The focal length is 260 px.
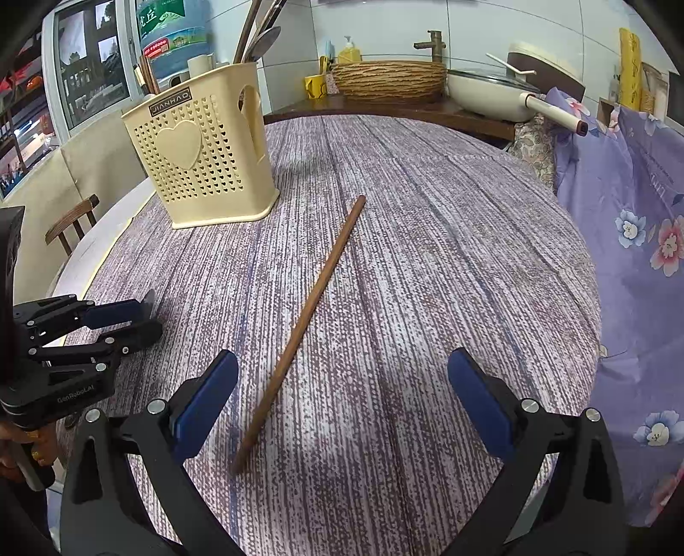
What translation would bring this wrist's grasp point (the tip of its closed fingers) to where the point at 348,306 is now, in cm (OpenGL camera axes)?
(0.2, 1.7, -3.9)

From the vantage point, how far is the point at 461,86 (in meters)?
0.505

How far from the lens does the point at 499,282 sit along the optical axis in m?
0.166

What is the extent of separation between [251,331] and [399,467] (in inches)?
4.68

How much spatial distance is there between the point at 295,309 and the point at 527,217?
24.5 cm

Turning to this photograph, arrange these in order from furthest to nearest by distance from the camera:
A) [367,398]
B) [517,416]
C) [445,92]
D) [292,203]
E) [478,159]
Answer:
[445,92], [478,159], [292,203], [367,398], [517,416]

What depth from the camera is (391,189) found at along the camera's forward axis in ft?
0.885

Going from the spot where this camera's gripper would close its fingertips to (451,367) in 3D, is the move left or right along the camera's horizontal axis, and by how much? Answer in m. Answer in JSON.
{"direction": "right", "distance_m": 0.047}

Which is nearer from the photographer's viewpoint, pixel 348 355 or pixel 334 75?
pixel 348 355

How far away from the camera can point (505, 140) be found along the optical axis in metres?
0.533

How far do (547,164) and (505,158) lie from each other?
0.340 metres

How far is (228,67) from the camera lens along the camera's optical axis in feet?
0.462

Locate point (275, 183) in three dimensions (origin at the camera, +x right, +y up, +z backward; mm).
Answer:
(-85, 117, -309)

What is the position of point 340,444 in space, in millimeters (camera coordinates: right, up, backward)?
(-1, -81, -109)

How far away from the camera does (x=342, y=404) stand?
0.405ft

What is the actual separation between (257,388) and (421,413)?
8.9 centimetres

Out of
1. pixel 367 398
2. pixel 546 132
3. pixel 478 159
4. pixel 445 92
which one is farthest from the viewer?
pixel 445 92

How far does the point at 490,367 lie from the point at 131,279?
0.322m

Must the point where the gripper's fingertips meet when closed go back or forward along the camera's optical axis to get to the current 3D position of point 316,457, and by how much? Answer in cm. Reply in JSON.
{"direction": "back", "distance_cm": 2.5}

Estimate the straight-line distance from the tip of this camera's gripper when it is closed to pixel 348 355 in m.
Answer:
0.017

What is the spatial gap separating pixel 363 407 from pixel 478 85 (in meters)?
0.717

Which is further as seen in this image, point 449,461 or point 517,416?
point 449,461

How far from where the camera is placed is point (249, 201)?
240 mm

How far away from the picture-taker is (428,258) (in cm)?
19.0

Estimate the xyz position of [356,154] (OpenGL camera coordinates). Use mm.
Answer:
(20, 174, -348)

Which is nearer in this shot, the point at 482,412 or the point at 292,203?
the point at 482,412

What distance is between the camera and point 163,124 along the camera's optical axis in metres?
0.170
